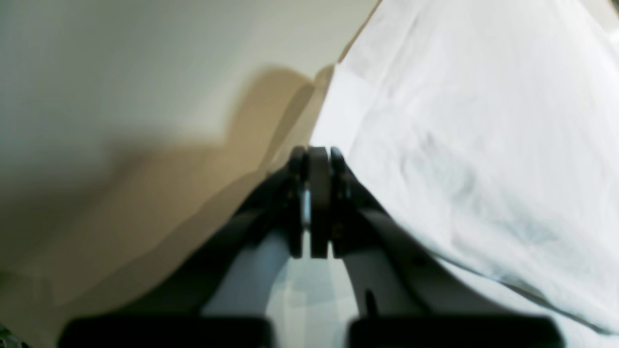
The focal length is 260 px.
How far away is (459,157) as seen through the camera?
7.08 inches

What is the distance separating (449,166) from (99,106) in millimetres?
206

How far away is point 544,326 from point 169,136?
153 mm

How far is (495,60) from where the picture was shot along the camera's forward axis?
231mm

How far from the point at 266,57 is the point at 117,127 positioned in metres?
0.091

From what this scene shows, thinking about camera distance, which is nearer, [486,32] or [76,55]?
[76,55]

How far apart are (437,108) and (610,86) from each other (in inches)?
9.37

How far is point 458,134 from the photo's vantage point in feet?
0.635

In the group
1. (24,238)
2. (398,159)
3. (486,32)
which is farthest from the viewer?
(486,32)

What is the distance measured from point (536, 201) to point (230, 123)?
22.3cm

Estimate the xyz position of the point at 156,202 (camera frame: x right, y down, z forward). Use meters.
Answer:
(-0.077, 0.013, 0.127)

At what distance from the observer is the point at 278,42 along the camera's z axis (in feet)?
0.552

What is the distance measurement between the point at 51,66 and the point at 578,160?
373 millimetres

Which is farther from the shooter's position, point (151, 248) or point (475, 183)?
point (475, 183)

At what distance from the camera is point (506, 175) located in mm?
195

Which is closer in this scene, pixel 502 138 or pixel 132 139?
pixel 132 139

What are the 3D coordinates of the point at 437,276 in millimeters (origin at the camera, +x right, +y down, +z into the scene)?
(27, 22, 58)

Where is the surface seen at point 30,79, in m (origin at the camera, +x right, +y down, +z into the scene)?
(-0.138, -0.047, 0.125)

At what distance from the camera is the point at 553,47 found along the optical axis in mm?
261

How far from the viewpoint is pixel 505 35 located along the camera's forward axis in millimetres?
244

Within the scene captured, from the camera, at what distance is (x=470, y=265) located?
0.170m

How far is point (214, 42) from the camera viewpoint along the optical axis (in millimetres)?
155

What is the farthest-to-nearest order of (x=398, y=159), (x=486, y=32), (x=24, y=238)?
(x=486, y=32), (x=398, y=159), (x=24, y=238)
